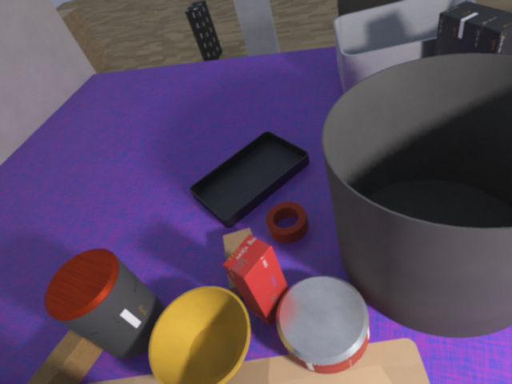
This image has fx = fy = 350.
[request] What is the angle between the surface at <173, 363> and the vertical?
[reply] 32 degrees
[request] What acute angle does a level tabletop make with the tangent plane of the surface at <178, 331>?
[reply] 58 degrees
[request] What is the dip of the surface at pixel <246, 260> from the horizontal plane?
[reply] 0 degrees
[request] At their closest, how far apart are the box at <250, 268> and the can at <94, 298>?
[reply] 100 millimetres
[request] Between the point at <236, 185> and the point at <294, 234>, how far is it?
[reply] 140 millimetres
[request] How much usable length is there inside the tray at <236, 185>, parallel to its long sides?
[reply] 155 millimetres
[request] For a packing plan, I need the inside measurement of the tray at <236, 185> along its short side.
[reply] 94 millimetres
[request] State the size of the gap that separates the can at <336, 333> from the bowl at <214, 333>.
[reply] 25 millimetres
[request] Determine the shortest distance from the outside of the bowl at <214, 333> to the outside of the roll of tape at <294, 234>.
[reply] 98 millimetres
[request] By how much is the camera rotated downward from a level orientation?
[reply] 45 degrees
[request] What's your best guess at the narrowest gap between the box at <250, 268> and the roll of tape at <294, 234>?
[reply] 57 millimetres
